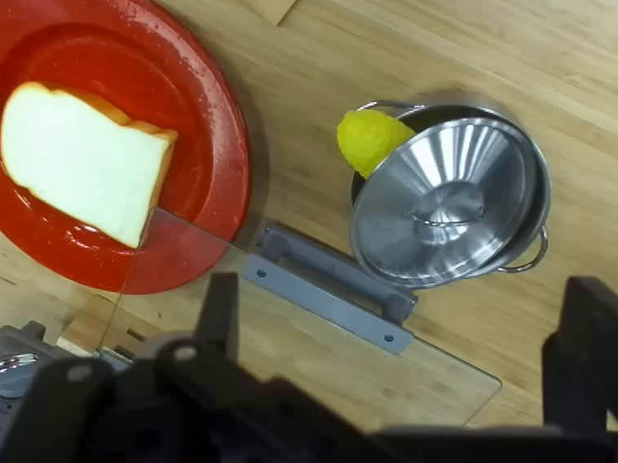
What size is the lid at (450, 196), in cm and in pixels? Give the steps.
Actual span: about 12.2 cm
Endpoints: (369, 269), (522, 133)
Span in the image = sqrt((522 - 369)^2 + (269 - 133)^2) = 205 px
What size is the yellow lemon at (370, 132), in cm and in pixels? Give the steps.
Actual span: about 3.3 cm
Endpoints: (344, 156), (389, 116)
Span in the image = sqrt((389 - 344)^2 + (156 - 116)^2) = 60 px
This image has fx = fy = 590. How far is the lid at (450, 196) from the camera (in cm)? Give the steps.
Distance from the camera = focal length * actual span / span in the image = 590 * 12.2 / 205 = 35.1 cm
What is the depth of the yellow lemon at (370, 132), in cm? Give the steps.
Distance from the camera = focal length * actual span / span in the image = 590 * 3.3 / 60 = 32.5 cm
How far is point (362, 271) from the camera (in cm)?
45.6
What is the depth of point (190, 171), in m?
0.468
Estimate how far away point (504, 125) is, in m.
0.340
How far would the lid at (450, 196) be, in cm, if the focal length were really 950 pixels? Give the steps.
Distance from the camera = focal length * actual span / span in the image = 950 * 12.2 / 205 = 56.5 cm
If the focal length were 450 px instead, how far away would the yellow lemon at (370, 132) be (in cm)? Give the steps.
Distance from the camera = focal length * actual span / span in the image = 450 * 3.3 / 60 = 24.8 cm
